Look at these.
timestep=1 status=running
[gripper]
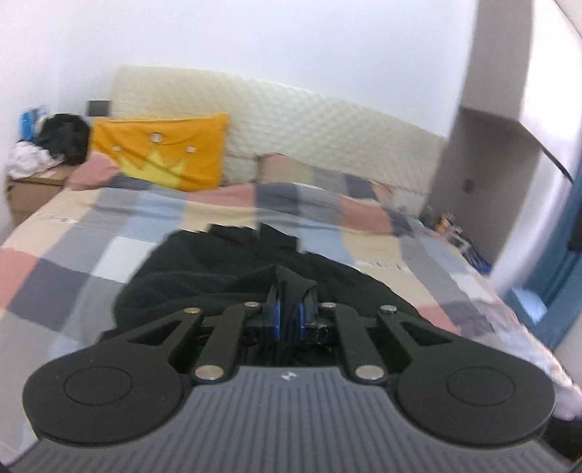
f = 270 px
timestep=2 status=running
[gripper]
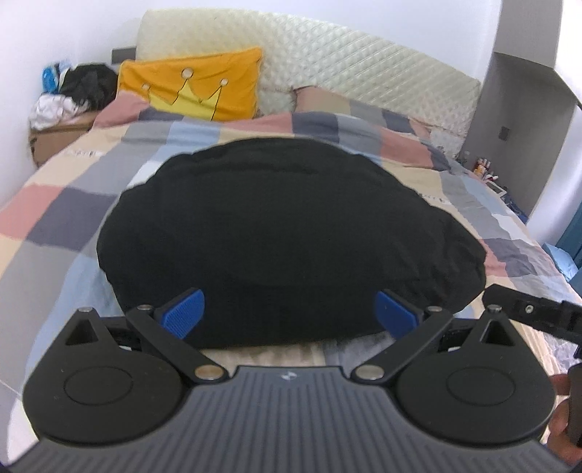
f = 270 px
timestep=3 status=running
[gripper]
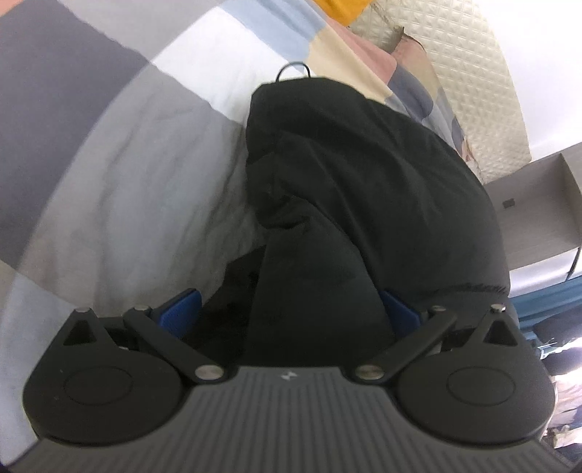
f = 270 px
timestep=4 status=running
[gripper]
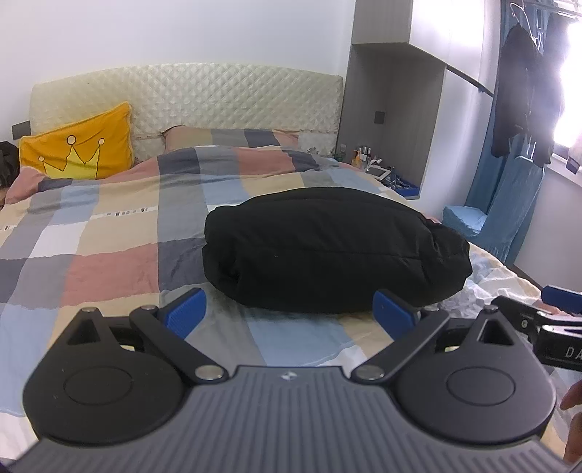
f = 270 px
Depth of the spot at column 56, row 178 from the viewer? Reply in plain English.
Measured from the camera, the spot at column 56, row 178 is 0.803 meters away.

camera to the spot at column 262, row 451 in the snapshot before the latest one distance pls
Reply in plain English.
Relative to the camera, the spot at column 262, row 451 in the snapshot before the latest one sits at a depth of 0.038 meters.

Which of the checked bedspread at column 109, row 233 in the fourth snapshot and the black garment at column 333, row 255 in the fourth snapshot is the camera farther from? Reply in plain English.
Of the two, the checked bedspread at column 109, row 233 in the fourth snapshot and the black garment at column 333, row 255 in the fourth snapshot, the farther is the checked bedspread.

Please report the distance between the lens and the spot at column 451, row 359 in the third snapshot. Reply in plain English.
Seen from the camera, the spot at column 451, row 359 in the third snapshot lies at a depth of 0.058 meters.

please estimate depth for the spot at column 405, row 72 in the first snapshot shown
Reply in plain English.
In camera coordinates, the spot at column 405, row 72 in the first snapshot shown has a depth of 1.173 meters.

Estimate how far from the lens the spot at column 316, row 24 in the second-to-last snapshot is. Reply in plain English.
The spot at column 316, row 24 in the second-to-last snapshot sits 0.337 meters from the camera.

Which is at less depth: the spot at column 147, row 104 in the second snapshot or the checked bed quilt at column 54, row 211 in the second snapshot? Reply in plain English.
Of the spot at column 147, row 104 in the second snapshot and the checked bed quilt at column 54, row 211 in the second snapshot, the lower depth value goes to the checked bed quilt at column 54, row 211 in the second snapshot.

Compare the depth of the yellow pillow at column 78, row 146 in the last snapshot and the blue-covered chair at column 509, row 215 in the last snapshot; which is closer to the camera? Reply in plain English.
Of the two, the yellow pillow at column 78, row 146 in the last snapshot and the blue-covered chair at column 509, row 215 in the last snapshot, the one nearest the camera is the yellow pillow.

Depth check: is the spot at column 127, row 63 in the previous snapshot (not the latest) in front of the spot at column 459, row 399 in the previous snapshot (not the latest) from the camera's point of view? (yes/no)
no

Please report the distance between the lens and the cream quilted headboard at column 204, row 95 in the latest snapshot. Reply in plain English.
The distance between the camera and the cream quilted headboard at column 204, row 95 in the latest snapshot comes out to 1.167 meters.

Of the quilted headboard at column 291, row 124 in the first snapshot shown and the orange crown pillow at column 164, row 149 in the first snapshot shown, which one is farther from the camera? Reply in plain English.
Checking the orange crown pillow at column 164, row 149 in the first snapshot shown against the quilted headboard at column 291, row 124 in the first snapshot shown, the farther from the camera turns out to be the quilted headboard.

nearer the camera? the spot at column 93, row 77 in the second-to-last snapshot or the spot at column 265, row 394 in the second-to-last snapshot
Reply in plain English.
Between the spot at column 93, row 77 in the second-to-last snapshot and the spot at column 265, row 394 in the second-to-last snapshot, the one that comes first in depth is the spot at column 265, row 394 in the second-to-last snapshot.

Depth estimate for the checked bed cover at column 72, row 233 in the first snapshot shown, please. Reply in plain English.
The camera sees the checked bed cover at column 72, row 233 in the first snapshot shown at a depth of 0.570 meters.

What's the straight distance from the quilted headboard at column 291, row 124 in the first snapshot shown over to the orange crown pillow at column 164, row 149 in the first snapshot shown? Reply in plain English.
The estimated distance from the orange crown pillow at column 164, row 149 in the first snapshot shown to the quilted headboard at column 291, row 124 in the first snapshot shown is 0.560 meters.

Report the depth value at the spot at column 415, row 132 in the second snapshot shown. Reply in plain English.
The spot at column 415, row 132 in the second snapshot shown lies at roughly 1.091 meters from the camera.

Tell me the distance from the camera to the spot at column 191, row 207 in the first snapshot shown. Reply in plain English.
The range from the camera to the spot at column 191, row 207 in the first snapshot shown is 0.847 meters.

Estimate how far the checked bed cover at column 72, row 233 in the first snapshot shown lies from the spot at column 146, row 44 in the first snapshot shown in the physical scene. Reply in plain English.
The 3D distance between the spot at column 146, row 44 in the first snapshot shown and the checked bed cover at column 72, row 233 in the first snapshot shown comes to 0.935 meters.

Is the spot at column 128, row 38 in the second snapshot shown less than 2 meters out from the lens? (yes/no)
yes

